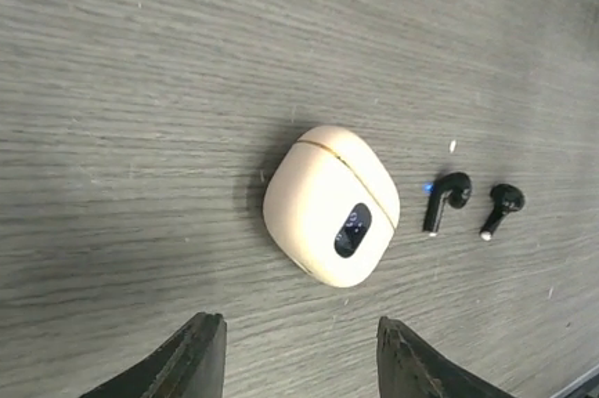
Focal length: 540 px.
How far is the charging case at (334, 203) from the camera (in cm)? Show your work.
Physical size: about 4.3 cm
Opposite edges: (296, 262), (371, 149)
Size in pixels = sqrt((371 - 296)^2 + (262 - 149)^2) = 136 px
Distance from the camera = focal length * physical size / size in pixels = 540 * 4.3 / 136 = 17.1 cm
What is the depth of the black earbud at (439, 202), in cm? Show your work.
Physical size: about 2.7 cm
Opposite edges: (424, 219), (466, 175)
Size in pixels = sqrt((466 - 424)^2 + (219 - 175)^2) = 61 px
Distance from the camera = focal length * physical size / size in pixels = 540 * 2.7 / 61 = 23.9 cm
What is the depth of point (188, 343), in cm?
11.9
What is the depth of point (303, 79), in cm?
17.6
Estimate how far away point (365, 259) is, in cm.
18.4
